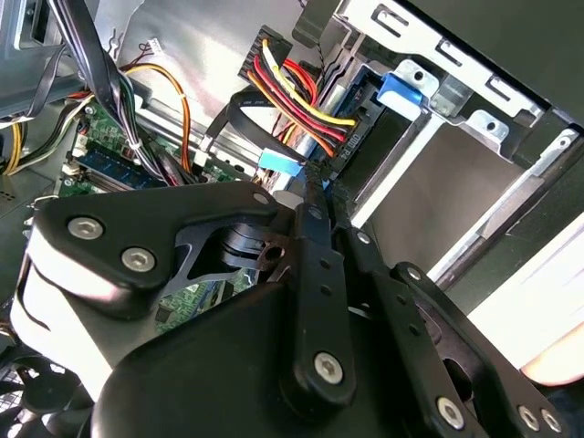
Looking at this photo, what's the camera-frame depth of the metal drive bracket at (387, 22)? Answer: 115 mm
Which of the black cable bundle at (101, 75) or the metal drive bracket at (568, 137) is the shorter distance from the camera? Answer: The metal drive bracket
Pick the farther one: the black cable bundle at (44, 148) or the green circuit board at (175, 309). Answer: The green circuit board
